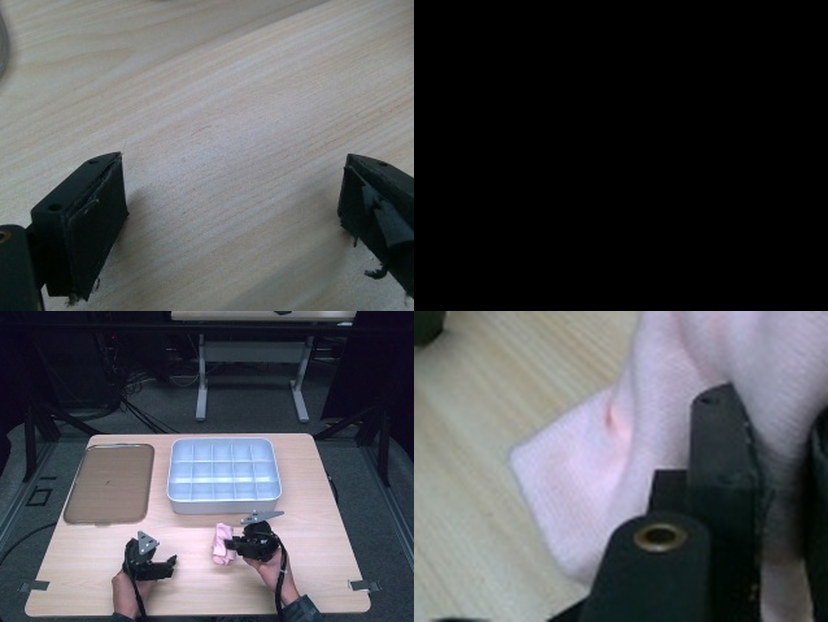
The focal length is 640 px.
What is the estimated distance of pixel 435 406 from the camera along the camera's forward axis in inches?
8.17

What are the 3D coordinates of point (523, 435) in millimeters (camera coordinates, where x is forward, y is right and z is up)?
(190, -27, 9)

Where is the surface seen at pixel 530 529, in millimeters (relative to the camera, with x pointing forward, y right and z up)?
(177, -23, -16)

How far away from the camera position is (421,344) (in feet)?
0.705

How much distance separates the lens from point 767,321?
3.24 inches

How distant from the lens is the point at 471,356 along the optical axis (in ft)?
0.689

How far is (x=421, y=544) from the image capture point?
19.0cm

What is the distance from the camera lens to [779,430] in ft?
0.272

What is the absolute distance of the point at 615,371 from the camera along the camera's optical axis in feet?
0.611

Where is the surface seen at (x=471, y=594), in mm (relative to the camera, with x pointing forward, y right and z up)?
(177, -38, -32)

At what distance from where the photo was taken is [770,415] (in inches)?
3.28

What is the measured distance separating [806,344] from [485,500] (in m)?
0.126

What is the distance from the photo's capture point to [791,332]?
0.079m
